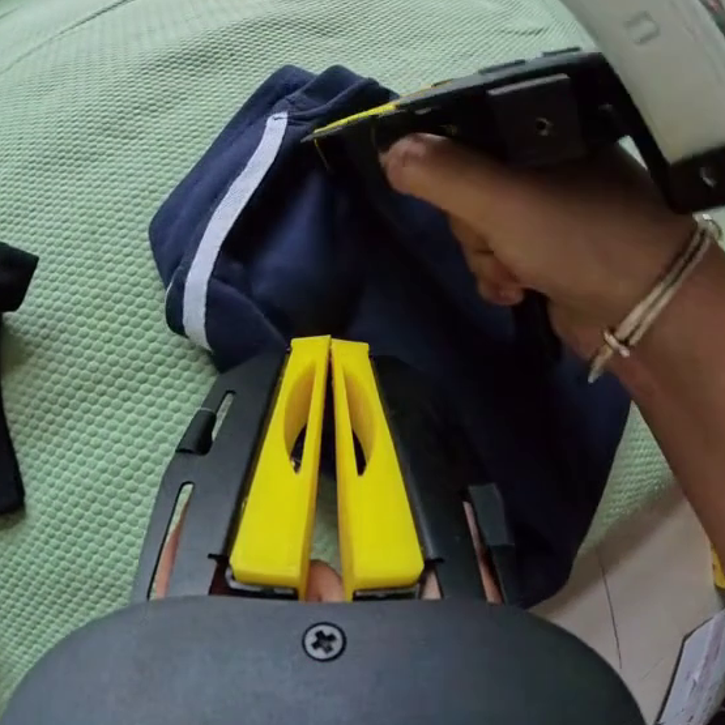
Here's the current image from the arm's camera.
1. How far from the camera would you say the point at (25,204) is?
Approx. 19.2 centimeters.
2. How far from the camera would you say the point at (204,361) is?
Approx. 20.9 centimeters.
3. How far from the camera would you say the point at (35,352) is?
Approx. 18.0 centimeters.
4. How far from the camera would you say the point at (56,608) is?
Approx. 15.5 centimeters.
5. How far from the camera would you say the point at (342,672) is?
Approx. 4.3 centimeters.
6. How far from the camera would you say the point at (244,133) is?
Approx. 21.7 centimeters.
